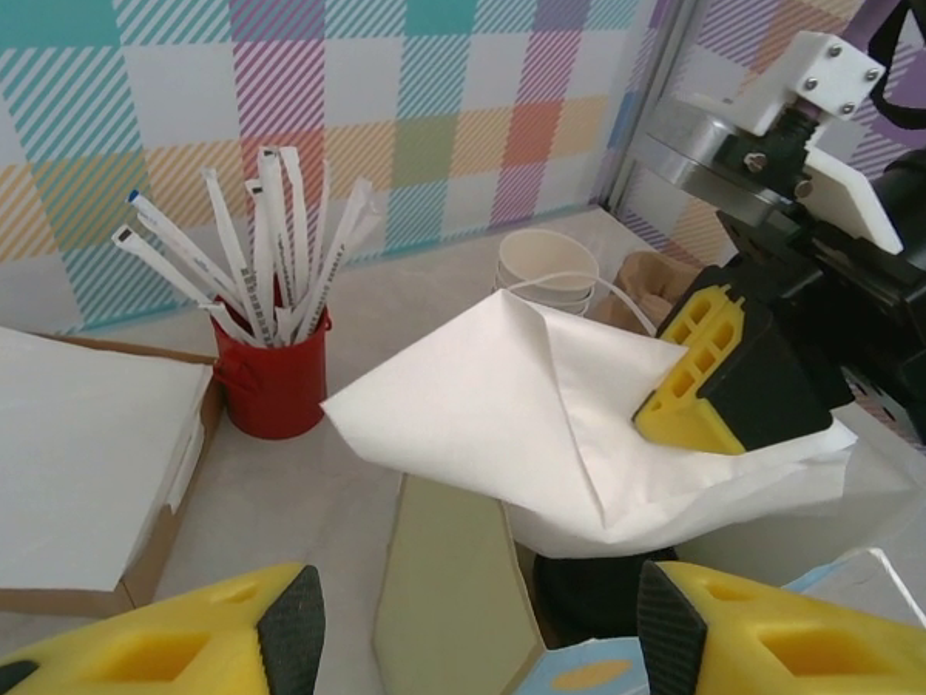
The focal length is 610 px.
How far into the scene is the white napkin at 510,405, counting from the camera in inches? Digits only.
8.8
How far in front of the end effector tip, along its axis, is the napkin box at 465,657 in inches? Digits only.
4.1
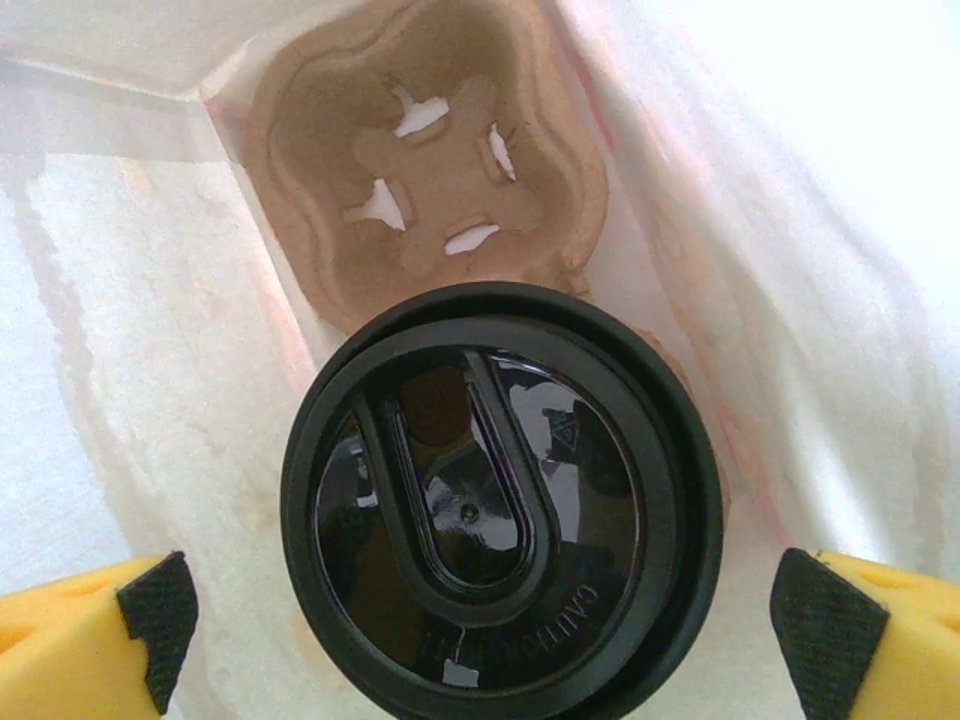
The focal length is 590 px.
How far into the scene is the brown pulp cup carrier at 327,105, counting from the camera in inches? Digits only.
7.5
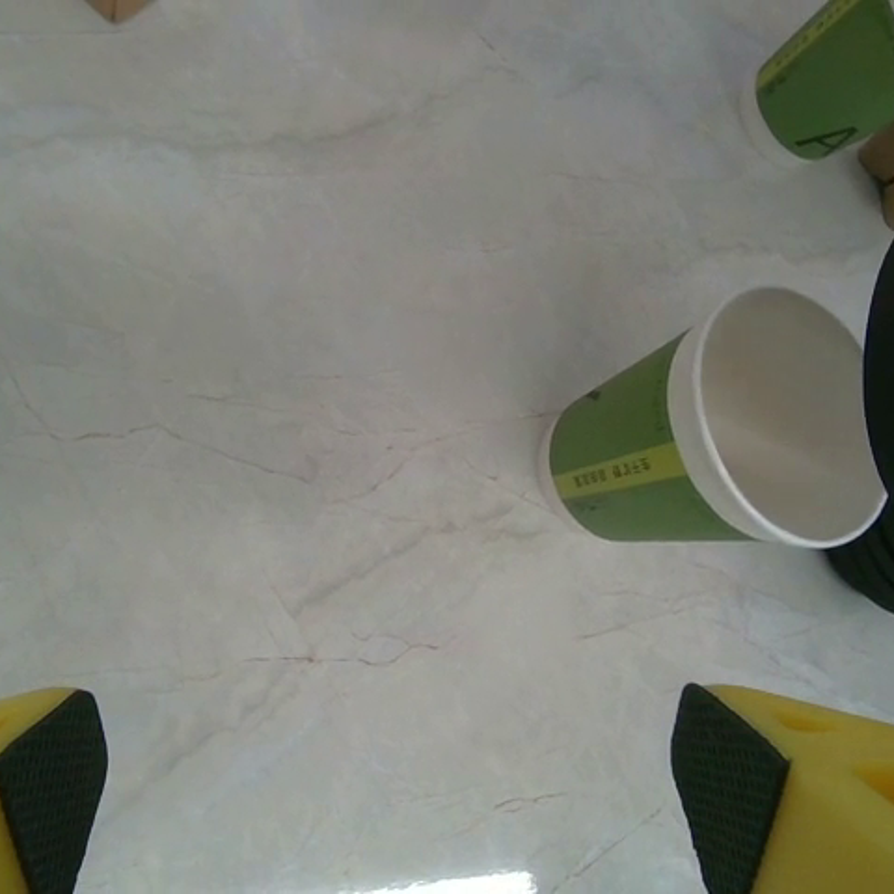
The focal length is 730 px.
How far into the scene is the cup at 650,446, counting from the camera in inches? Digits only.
9.7
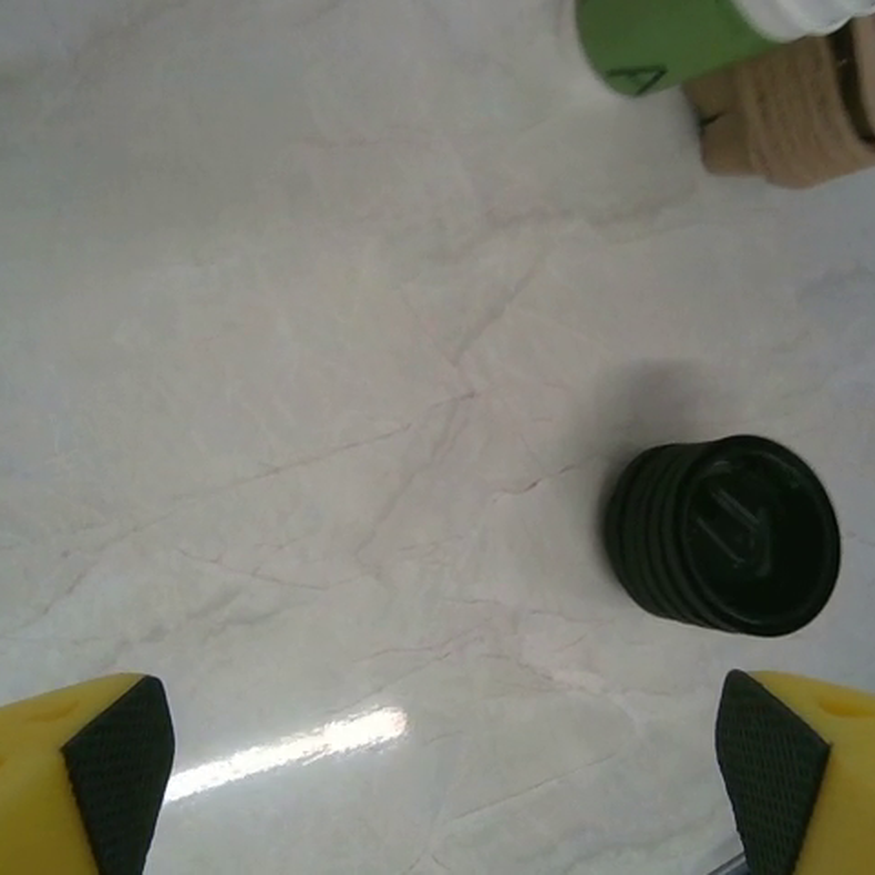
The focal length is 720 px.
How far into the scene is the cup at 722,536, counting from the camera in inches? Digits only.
13.2
